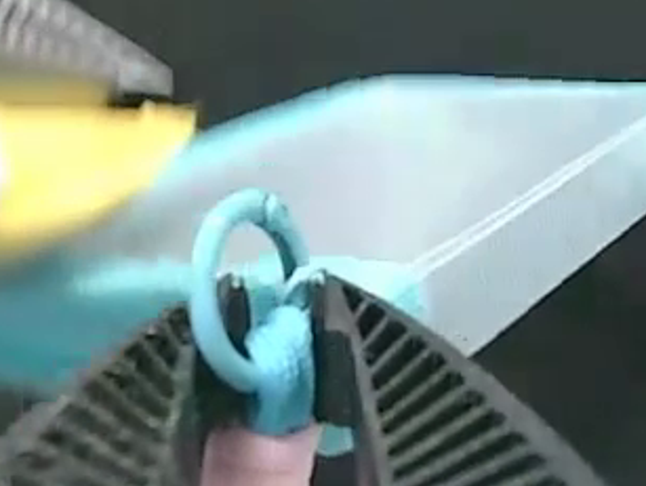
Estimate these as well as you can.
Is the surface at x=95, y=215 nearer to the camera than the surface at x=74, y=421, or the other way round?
surface at x=74, y=421
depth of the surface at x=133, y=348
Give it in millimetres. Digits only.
115
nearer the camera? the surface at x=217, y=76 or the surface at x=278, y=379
surface at x=278, y=379
